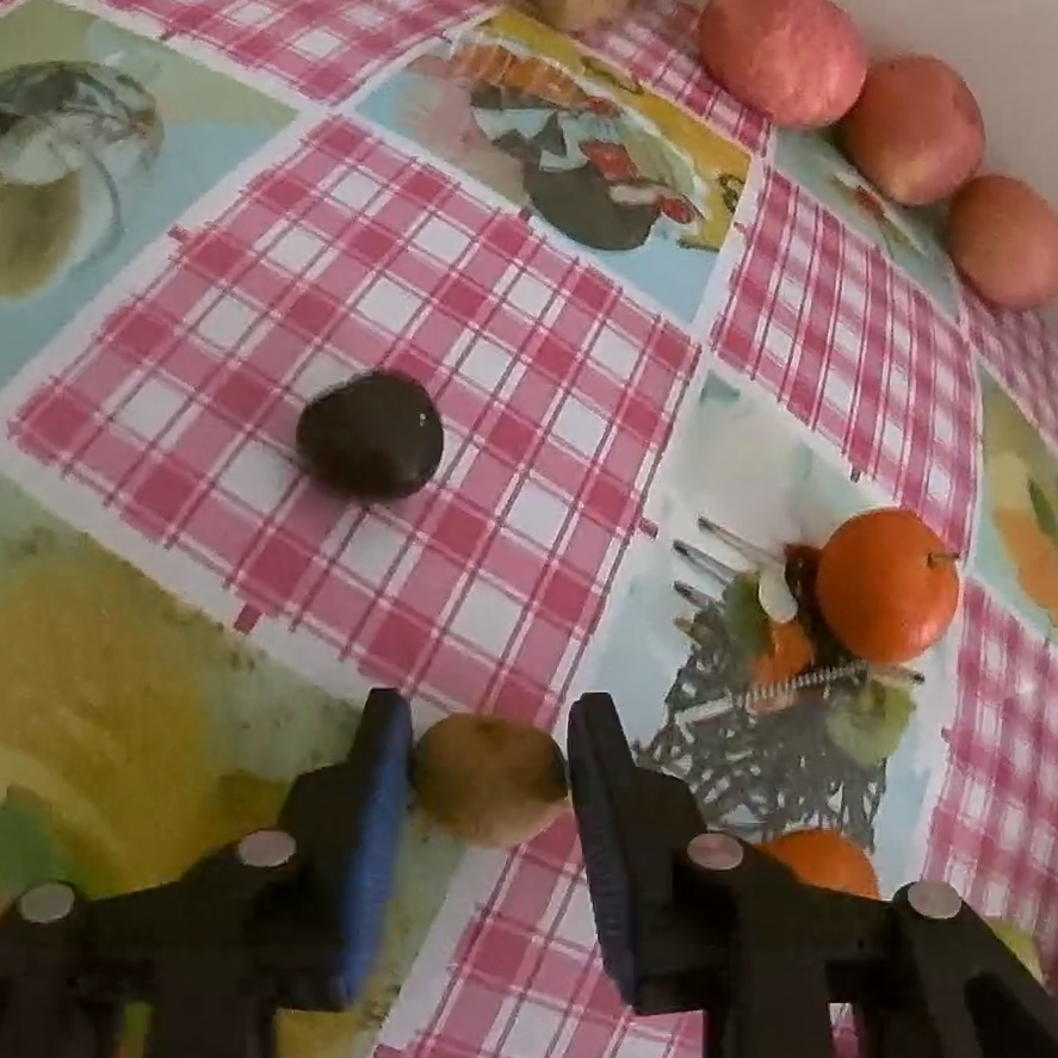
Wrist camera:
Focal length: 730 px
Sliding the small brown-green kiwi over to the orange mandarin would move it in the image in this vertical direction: up.
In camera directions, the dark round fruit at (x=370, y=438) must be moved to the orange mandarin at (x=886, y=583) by 116 millimeters right, 30 millimeters down and 25 millimeters forward.
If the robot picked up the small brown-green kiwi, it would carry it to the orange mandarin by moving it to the right in the frame.
